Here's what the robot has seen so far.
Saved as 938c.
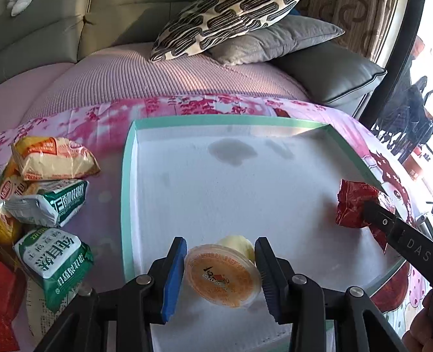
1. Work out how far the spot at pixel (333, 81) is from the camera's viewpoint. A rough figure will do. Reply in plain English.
Relative to the camera, the spot at pixel (333, 81) sits at a depth of 422 mm.
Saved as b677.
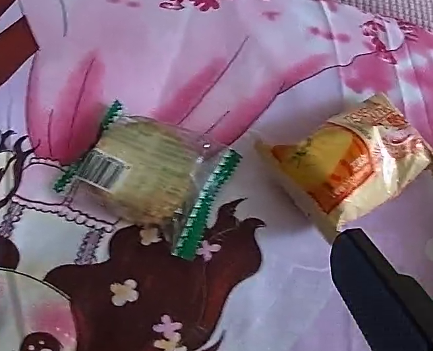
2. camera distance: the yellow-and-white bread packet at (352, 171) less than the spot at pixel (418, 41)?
Yep
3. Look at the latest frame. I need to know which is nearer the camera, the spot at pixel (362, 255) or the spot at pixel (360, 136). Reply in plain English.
The nearer to the camera, of the spot at pixel (362, 255) and the spot at pixel (360, 136), is the spot at pixel (362, 255).
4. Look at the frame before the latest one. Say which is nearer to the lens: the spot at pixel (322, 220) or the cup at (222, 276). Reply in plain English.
When the spot at pixel (322, 220) and the cup at (222, 276) are compared by distance to the camera, the closer is the cup at (222, 276).
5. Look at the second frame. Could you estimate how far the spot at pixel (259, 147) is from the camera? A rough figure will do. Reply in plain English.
Seen from the camera, the spot at pixel (259, 147) lies at a depth of 209 mm.
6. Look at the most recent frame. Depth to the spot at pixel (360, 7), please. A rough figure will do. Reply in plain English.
The spot at pixel (360, 7) sits 324 mm from the camera.
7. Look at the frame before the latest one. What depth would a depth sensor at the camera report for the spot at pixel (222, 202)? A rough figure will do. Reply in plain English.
In camera coordinates, the spot at pixel (222, 202) has a depth of 179 mm.
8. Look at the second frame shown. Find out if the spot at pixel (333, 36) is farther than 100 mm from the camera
Yep
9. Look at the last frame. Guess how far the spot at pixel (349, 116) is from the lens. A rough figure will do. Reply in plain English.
The z-distance from the camera to the spot at pixel (349, 116) is 215 mm.
